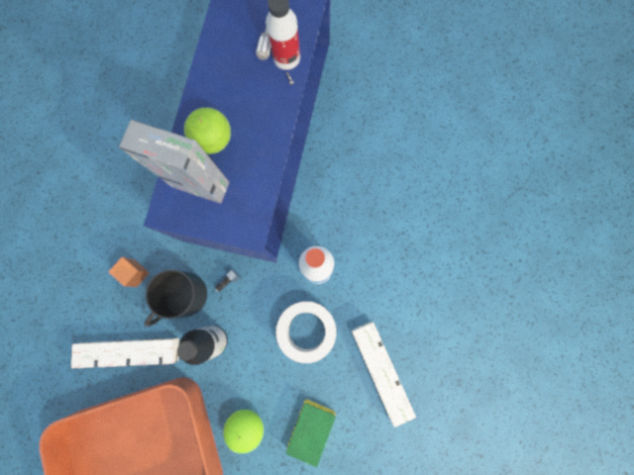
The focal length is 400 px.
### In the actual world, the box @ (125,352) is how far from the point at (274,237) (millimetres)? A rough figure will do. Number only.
368

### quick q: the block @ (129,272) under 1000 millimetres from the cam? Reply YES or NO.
YES

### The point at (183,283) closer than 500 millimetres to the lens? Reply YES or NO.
NO

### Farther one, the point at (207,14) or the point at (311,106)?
point at (311,106)

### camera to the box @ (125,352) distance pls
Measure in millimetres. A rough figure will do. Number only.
771

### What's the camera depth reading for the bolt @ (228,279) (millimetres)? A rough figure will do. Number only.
805

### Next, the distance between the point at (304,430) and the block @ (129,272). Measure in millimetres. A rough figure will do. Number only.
455

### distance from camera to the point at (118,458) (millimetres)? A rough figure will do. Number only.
772

